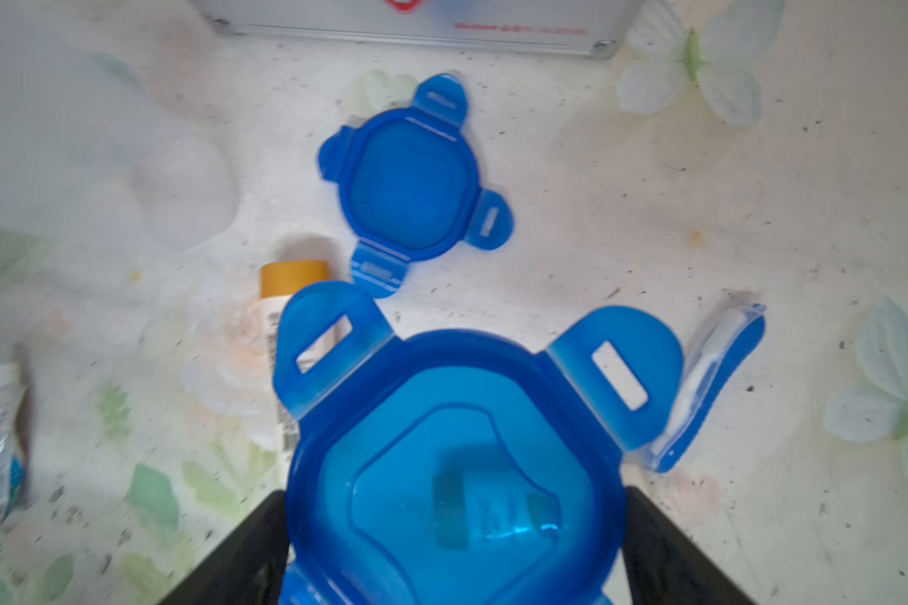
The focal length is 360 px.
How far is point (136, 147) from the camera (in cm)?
23.8
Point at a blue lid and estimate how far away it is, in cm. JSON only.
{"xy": [403, 169], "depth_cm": 22.2}
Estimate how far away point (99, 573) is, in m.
0.235
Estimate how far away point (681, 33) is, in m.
0.226
